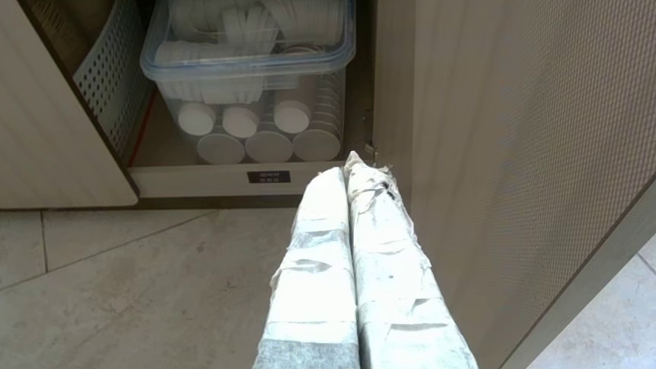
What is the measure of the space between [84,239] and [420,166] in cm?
70.3

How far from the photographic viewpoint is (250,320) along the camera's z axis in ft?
2.505

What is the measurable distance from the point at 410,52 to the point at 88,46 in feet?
1.949

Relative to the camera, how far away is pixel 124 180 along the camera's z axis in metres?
0.792

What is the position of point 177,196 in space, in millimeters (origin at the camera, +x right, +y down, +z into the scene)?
(-266, 21, 856)

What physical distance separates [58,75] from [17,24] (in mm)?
76

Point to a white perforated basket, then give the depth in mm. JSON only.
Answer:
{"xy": [110, 68], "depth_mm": 800}

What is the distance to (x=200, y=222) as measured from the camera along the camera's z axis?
884 mm

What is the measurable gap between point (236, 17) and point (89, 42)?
25.7cm

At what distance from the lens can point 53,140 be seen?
0.717m

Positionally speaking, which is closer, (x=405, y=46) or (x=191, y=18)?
(x=405, y=46)

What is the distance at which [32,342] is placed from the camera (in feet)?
2.477

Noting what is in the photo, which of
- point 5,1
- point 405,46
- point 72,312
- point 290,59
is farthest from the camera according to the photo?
point 72,312

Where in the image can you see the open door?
(548, 122)

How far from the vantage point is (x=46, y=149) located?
28.88 inches

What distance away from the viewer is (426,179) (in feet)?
1.338

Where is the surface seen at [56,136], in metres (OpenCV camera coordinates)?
(-0.400, -0.071, 0.708)

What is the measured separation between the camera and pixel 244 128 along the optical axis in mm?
781

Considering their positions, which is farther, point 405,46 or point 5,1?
point 5,1
